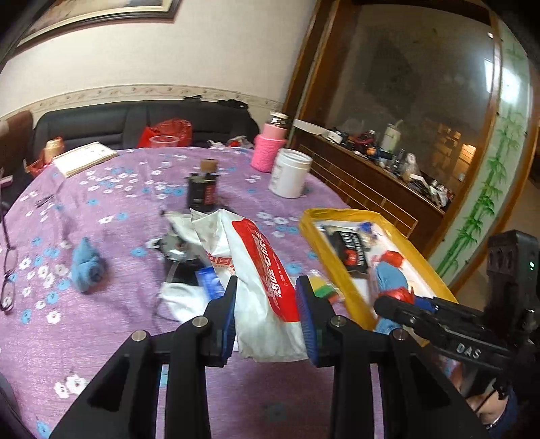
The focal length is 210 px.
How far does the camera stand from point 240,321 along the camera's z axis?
94 millimetres

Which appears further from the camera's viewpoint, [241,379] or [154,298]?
[154,298]

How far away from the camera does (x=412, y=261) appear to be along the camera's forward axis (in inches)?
14.85

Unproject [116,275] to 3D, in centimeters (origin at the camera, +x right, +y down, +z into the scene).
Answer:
(-19.4, 6.2, 20.8)

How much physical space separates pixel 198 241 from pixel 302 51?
6.069 feet

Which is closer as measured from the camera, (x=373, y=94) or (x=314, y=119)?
(x=373, y=94)

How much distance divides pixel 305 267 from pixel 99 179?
0.495 m

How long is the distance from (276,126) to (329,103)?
3.875 feet

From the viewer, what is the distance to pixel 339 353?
0.063 meters

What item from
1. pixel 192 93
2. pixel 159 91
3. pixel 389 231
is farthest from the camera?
pixel 192 93

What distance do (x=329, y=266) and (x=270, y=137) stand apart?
42.0 cm

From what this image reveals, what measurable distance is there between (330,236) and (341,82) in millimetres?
1532

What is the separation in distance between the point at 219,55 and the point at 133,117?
33.31 inches

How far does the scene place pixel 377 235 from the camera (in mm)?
462

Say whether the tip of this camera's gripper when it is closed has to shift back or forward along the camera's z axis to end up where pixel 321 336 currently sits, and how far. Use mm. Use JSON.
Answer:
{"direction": "back", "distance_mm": 58}

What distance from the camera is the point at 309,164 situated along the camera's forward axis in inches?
18.82

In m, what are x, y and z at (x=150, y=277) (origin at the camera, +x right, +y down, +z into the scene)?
(-0.149, 0.063, 0.226)

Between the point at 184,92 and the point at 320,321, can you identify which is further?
the point at 184,92

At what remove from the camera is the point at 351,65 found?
3.753 ft

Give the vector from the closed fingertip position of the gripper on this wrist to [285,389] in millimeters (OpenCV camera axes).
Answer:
(16, 127, 31)

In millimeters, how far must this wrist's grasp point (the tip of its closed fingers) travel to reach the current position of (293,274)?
177

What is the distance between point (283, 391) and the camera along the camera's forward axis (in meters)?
0.159

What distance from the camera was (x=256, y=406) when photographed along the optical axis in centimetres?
14.1

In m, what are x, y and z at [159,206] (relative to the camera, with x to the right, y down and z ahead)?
(-0.201, -0.039, 0.341)

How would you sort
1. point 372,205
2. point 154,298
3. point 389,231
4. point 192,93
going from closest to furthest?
1. point 154,298
2. point 389,231
3. point 372,205
4. point 192,93

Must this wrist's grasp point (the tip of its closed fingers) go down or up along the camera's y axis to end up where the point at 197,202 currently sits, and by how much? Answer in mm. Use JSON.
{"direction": "up", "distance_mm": 78}

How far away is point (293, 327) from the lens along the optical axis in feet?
0.335
